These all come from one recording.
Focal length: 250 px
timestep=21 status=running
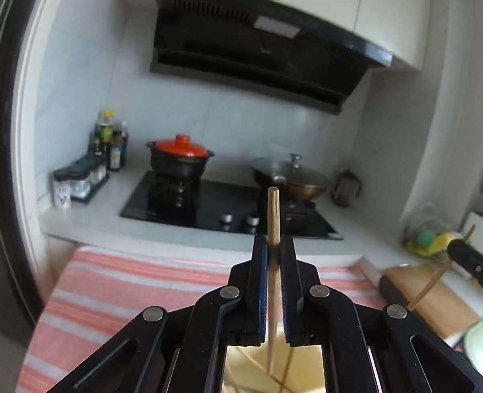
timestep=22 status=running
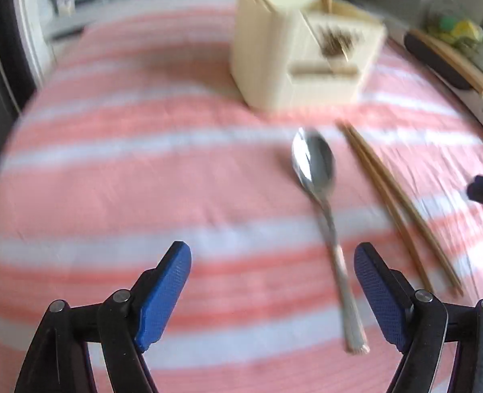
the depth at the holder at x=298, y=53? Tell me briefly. 21.0 cm.
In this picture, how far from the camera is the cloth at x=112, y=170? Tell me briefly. Roughly 21.7 cm.
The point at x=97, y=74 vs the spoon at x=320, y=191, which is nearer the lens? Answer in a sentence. It looks like the spoon at x=320, y=191 is nearer.
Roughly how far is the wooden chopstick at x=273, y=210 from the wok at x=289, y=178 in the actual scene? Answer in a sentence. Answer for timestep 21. The distance is about 70.3 cm.
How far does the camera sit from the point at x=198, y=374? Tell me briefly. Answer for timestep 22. Roughly 13.6 cm.
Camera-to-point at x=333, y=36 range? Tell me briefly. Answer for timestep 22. Roughly 19.7 cm.
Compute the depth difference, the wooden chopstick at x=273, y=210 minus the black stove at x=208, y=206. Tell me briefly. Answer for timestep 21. -72.5 cm, approximately.
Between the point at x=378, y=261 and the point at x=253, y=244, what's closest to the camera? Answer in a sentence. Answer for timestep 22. The closer one is the point at x=378, y=261.
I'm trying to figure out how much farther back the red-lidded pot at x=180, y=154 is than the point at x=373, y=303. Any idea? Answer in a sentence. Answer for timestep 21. It's 18.0 cm farther away.
